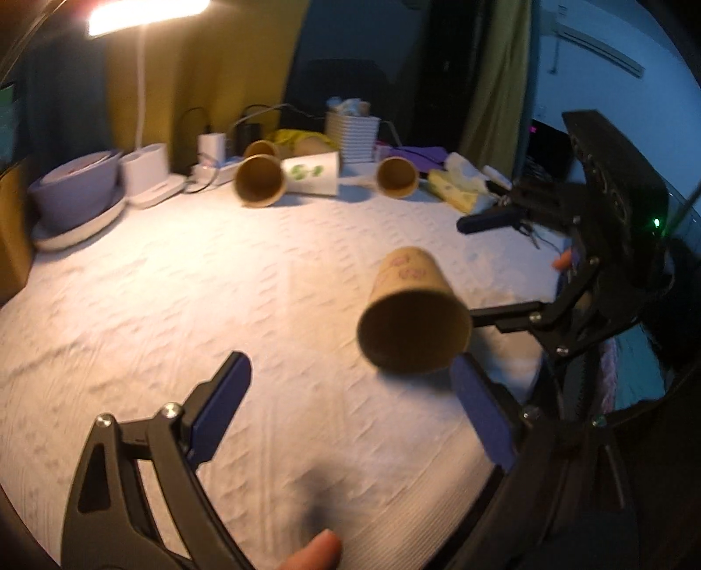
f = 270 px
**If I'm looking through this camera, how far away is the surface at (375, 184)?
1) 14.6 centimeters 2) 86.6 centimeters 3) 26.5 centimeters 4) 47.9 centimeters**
4

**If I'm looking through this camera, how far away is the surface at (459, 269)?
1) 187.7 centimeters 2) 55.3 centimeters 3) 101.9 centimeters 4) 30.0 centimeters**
4

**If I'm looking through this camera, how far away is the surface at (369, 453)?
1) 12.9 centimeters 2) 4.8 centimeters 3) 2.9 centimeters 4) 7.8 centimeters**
1

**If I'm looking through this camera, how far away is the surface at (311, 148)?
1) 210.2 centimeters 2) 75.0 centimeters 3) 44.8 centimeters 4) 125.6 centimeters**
3

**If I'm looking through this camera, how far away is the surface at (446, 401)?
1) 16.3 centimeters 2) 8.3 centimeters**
1

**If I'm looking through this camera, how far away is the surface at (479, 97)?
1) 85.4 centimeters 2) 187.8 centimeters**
1

